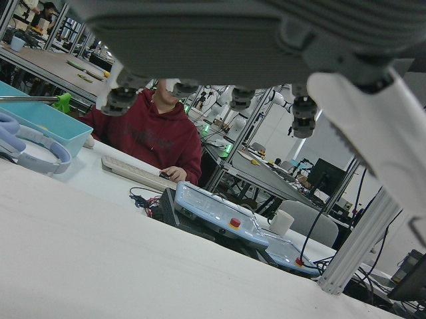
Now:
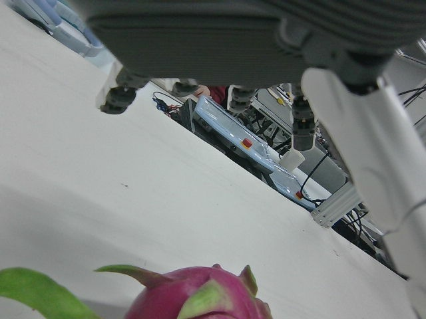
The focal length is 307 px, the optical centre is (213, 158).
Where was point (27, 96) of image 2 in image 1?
out of view
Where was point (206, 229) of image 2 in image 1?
out of view
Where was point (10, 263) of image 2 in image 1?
out of view
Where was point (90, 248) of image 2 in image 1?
out of view
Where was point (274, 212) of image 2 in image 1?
[281, 295]
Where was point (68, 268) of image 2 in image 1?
out of view
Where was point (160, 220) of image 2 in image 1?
out of view
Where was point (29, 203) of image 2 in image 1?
out of view
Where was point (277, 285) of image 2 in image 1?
out of view
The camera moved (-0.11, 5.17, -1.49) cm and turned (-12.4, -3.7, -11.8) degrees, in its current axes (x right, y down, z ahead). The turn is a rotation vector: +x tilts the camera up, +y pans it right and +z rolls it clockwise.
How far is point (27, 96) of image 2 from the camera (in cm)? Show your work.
Same point in image 1: out of view, so can't triangulate
Depth ≈ 41.8 cm
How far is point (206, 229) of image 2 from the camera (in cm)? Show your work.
Same point in image 1: out of view, so can't triangulate
Depth ≈ 47.6 cm
